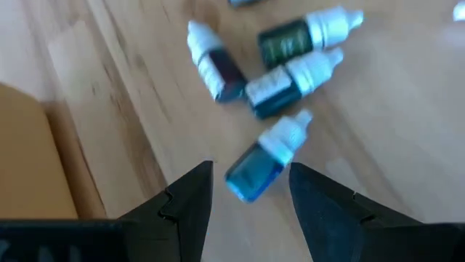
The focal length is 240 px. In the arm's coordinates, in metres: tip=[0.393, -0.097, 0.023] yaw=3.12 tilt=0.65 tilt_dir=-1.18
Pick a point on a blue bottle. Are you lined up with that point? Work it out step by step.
Blue bottle: at (263, 160)
Going straight down, the gripper lands at: (255, 174)
Gap right in the image ≈ 0.004 m
Gap up in the image ≈ 0.005 m
Image right, in the arm's axes = (cos(yaw), sin(yaw)) = (cos(3.12), sin(3.12)) = (-1.000, 0.022)
Image up, in the arm's axes = (-sin(yaw), cos(yaw)) = (-0.022, -1.000)
Move = gap right × image right + gap up × image up = 0.004 × (-1.000, 0.022) + 0.005 × (-0.022, -1.000) = (-0.004, -0.005) m
Target = tip + move = (0.393, -0.097) + (-0.004, -0.005) = (0.389, -0.102) m
Distance to move = √((-0.004)² + (-0.005)²) = 0.006 m
Lined up (within 0.02 m)? 0.006 < 0.02, so yes
